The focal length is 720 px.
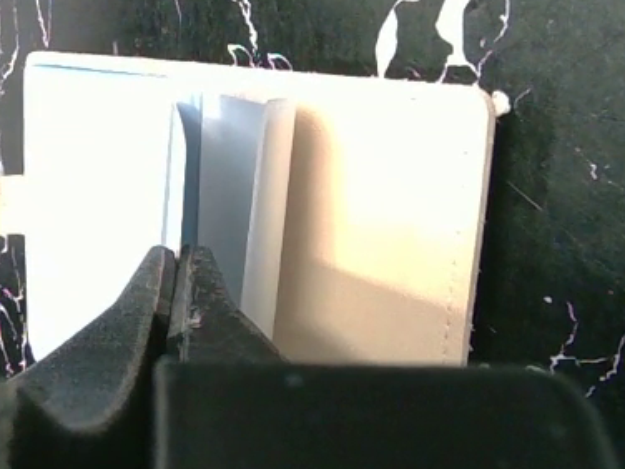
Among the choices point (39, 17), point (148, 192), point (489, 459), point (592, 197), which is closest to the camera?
point (489, 459)

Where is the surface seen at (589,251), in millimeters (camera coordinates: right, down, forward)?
(48, 3, 135)

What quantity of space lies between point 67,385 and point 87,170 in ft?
0.44

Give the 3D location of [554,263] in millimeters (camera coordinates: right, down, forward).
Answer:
(43, 5, 139)

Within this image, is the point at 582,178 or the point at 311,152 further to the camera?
the point at 311,152

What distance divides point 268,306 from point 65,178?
0.275 ft

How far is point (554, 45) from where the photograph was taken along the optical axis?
13.1 cm

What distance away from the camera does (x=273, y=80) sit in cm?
16.4

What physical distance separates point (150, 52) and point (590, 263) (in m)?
0.12

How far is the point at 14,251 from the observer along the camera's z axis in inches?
10.16

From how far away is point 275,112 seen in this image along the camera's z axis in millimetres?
152

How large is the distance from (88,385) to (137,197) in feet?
0.39

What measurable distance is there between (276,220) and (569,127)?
0.06 metres

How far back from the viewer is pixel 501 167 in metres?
0.14

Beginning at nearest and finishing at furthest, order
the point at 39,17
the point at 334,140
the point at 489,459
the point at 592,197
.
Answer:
the point at 489,459 < the point at 592,197 < the point at 334,140 < the point at 39,17

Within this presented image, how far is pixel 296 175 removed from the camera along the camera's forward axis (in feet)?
0.53

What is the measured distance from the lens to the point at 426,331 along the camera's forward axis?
15.0cm

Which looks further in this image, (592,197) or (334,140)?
(334,140)

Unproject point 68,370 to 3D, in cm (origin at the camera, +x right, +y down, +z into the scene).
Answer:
(-2.8, 1.5, 8.0)

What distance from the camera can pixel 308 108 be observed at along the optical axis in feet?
0.51

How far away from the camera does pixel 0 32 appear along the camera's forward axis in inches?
9.40

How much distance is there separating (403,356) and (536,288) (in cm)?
3.0

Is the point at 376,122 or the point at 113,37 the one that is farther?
the point at 113,37
